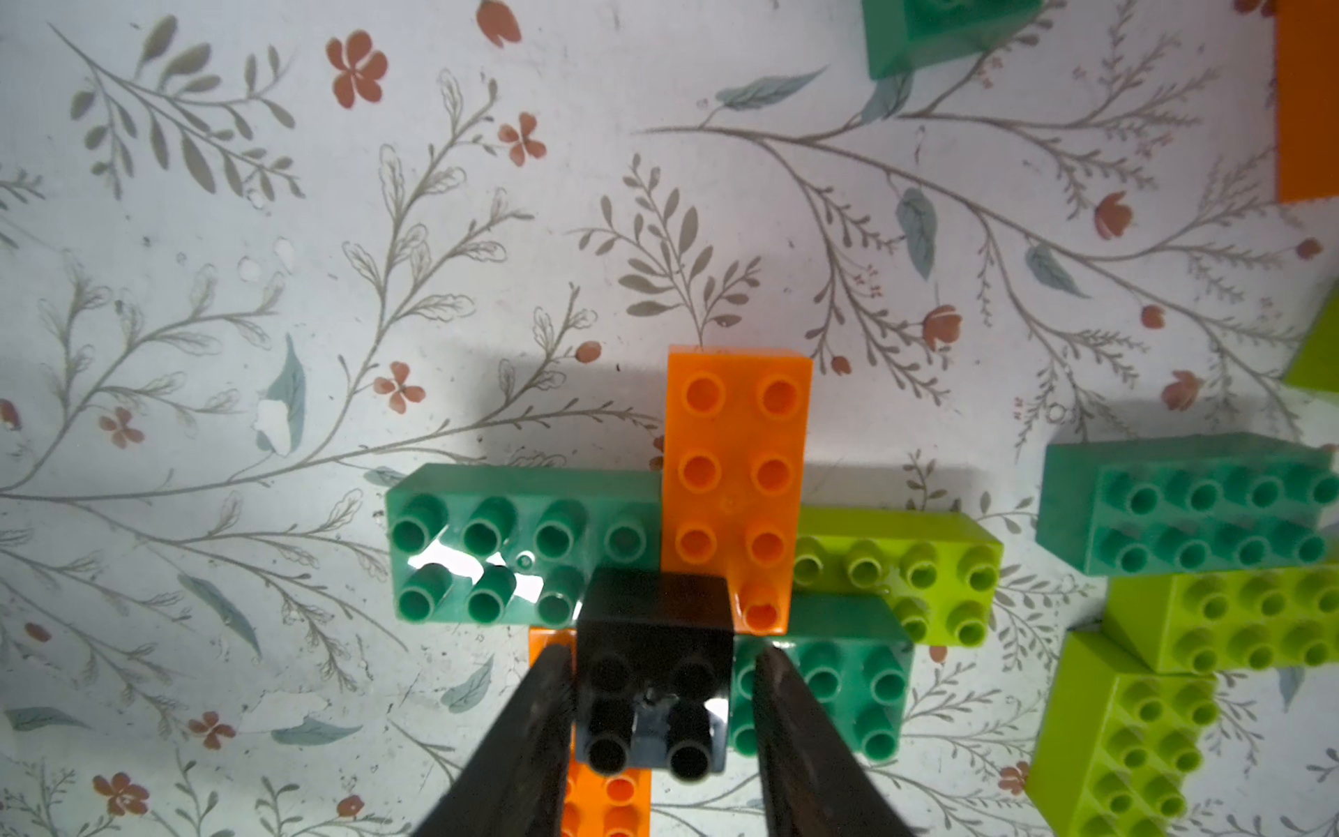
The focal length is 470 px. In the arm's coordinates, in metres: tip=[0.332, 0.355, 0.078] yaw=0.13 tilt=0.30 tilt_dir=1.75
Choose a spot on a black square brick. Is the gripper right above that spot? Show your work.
Black square brick: at (656, 696)
Spot straight below the gripper: (666, 677)
Offset right in the picture ~ -0.002 m
Offset up in the picture ~ -0.001 m
Picture right, in the arm's axes = (cos(yaw), sin(yaw)) = (cos(0.13), sin(0.13)) = (0.992, 0.130)
Picture up, in the arm's axes = (-sin(yaw), cos(yaw)) = (-0.130, 0.992)
Move = offset right * picture right + offset up * picture up = -0.002 * (0.992, 0.130) + (-0.001) * (-0.130, 0.992) = (-0.002, -0.001) m
Goal = tip + move = (0.332, 0.355) + (-0.002, -0.001) = (0.330, 0.354) m
Distance to move = sqrt((-0.002)**2 + (-0.001)**2) = 0.002 m
Lined up (within 0.02 m)? 0.002 < 0.02, so yes
